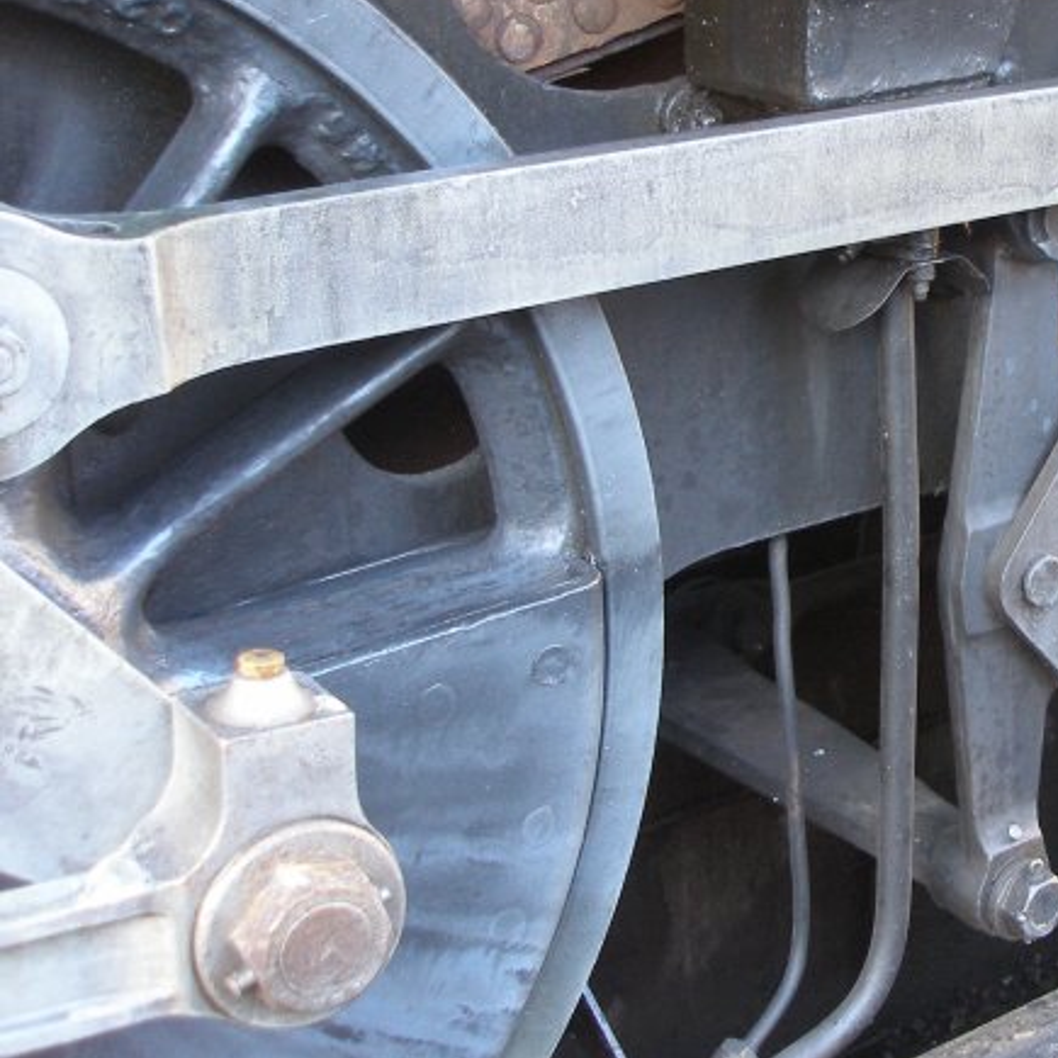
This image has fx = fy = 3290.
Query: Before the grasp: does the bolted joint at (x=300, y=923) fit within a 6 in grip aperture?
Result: No
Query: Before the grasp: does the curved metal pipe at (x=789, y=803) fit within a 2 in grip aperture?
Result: Yes
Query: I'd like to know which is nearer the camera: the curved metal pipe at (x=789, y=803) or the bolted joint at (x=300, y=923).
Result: The bolted joint is nearer the lens.
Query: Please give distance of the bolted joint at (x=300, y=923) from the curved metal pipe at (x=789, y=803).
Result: It comes to 38.6 in.
